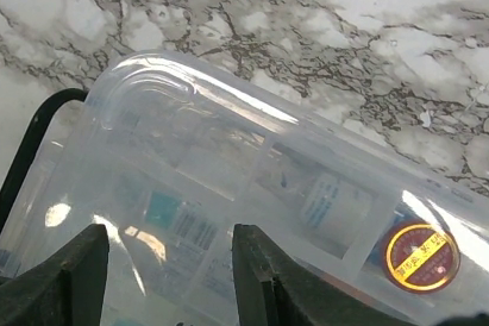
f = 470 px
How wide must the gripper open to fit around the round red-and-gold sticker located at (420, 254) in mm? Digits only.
21

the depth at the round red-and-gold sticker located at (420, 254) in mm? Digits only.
144

